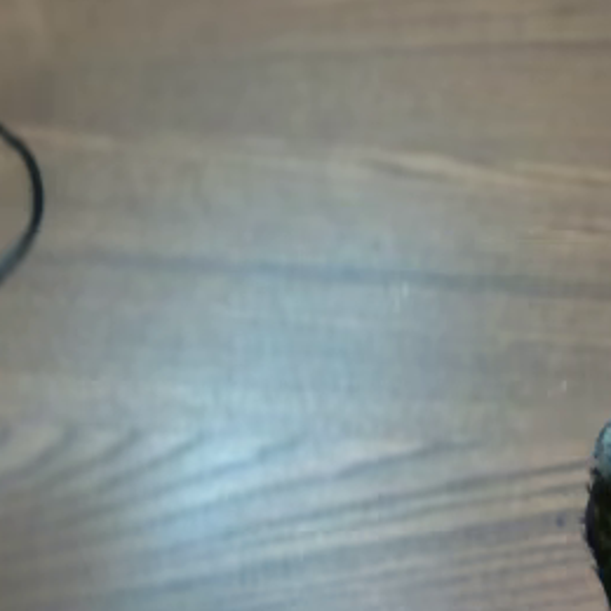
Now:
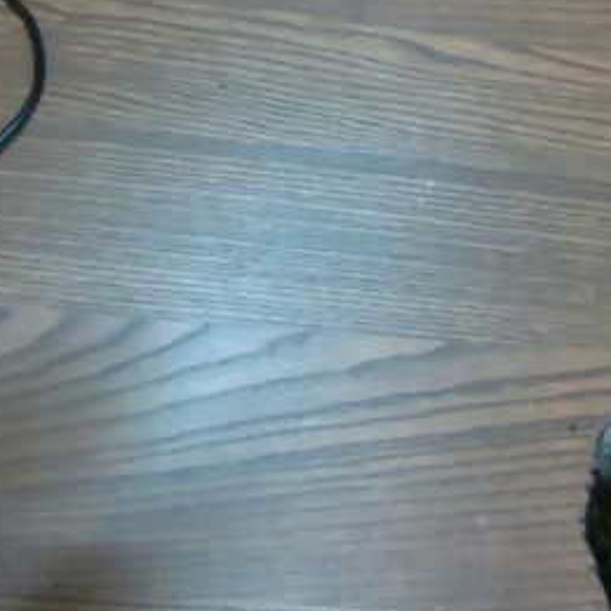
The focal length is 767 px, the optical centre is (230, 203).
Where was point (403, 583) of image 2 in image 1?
out of view
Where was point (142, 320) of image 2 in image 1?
[138, 434]
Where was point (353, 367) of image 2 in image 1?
[343, 472]
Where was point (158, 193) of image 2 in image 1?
[151, 312]
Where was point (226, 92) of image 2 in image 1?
[211, 215]
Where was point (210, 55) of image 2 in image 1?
[195, 182]
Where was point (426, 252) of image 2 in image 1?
[405, 356]
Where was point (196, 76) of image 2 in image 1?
[182, 202]
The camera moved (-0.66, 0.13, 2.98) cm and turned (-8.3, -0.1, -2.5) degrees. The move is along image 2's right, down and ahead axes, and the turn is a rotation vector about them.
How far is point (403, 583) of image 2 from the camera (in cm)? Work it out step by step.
Same point in image 1: out of view, so can't triangulate
Depth ≈ 34.2 cm
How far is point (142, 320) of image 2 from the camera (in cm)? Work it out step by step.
Same point in image 1: (138, 434)
Lens distortion: small
Without the rotation = (138, 434) rotated by (8.3, 0.1, 2.5) degrees = (135, 313)
Parallax in x = 135 − 142 = -7 px, too small to triangulate
Depth ≈ 35.4 cm
